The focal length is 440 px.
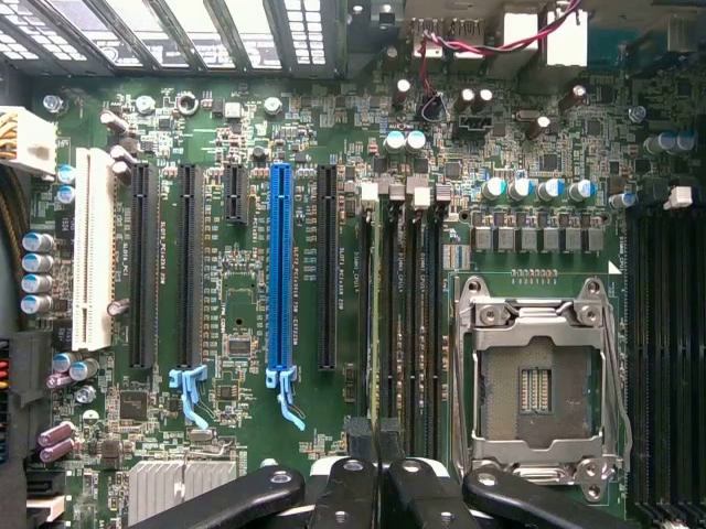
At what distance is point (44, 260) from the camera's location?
0.624 feet

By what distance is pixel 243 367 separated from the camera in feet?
0.65

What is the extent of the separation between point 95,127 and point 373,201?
133 mm

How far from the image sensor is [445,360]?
0.20 metres

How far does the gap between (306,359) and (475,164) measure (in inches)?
4.71

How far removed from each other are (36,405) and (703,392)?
299 millimetres

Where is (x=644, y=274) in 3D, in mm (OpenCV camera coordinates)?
(137, 3, 201)

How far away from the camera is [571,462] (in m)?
0.20

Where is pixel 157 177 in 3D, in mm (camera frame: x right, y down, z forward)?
(-87, -41, 194)

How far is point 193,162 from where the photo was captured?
199mm

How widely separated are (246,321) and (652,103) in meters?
0.22

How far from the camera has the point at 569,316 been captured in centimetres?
19.7

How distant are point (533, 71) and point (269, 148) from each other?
12.1cm

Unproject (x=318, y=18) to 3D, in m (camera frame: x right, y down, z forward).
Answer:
(-0.012, -0.090, 0.155)

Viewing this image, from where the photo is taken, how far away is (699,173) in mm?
205

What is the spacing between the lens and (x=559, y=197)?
0.20 metres

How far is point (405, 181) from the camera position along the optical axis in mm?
201

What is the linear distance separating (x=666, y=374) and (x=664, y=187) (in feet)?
0.28
